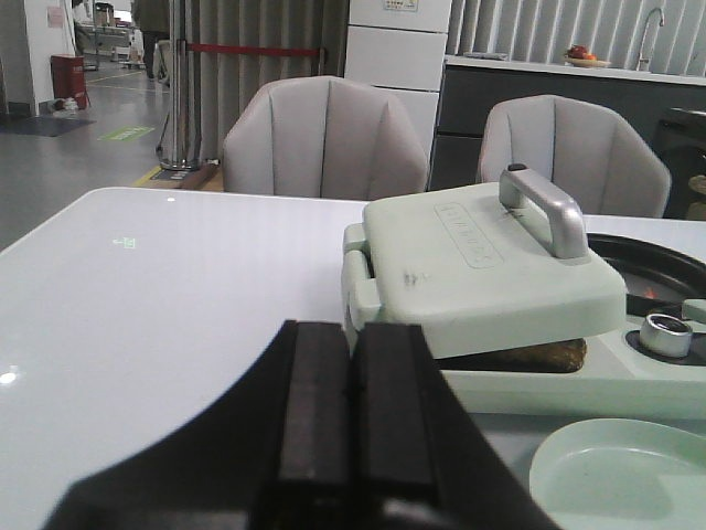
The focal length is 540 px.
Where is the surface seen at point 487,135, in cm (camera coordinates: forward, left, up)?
(133.6, -32.8, 25.9)

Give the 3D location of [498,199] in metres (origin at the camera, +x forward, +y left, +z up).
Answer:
(0.522, -0.139, 0.040)

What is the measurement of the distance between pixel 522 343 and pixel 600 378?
0.065m

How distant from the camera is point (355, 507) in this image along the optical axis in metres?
0.070

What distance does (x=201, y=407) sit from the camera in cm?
40.1

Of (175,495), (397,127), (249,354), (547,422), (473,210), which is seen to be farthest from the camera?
(397,127)

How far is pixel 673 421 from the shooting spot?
0.419 m

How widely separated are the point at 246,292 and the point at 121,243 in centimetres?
20.0

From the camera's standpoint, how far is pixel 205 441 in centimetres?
7.3

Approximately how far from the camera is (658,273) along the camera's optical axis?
22.74 inches

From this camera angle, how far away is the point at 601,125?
4.539ft

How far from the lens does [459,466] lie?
74 mm

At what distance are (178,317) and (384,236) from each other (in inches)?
8.33

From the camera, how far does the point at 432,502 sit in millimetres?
67

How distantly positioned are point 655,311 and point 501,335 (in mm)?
183

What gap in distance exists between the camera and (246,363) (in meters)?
0.456

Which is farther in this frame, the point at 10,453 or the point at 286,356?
the point at 10,453

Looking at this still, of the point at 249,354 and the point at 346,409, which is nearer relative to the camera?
the point at 346,409

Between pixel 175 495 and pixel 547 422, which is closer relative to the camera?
pixel 175 495

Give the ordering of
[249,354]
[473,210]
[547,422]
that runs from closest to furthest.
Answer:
[547,422], [249,354], [473,210]

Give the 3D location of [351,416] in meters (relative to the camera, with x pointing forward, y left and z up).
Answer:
(0.086, 0.000, -0.028)

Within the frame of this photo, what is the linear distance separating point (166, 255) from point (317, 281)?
0.188 m

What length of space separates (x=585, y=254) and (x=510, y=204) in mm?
118
